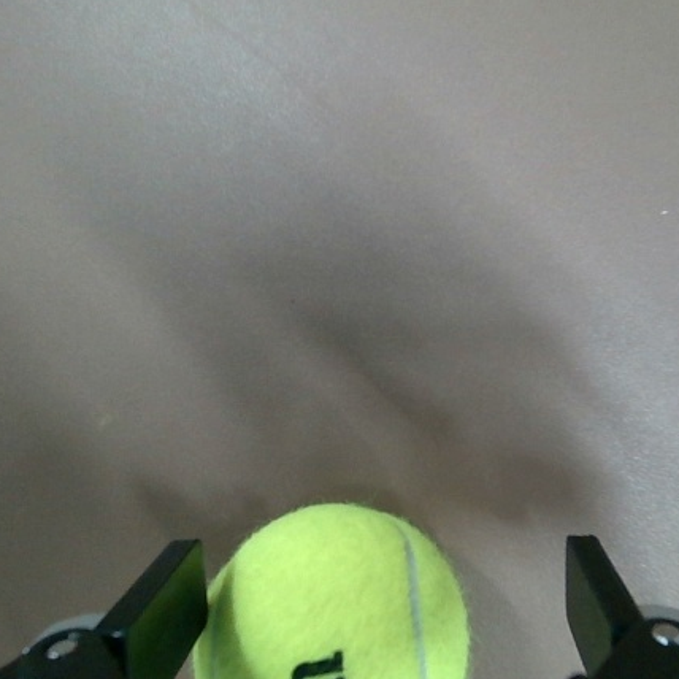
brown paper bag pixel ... Brown paper bag not found.
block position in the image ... No block in this image.
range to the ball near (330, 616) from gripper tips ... 0.036 m.
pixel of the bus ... No bus in this image.
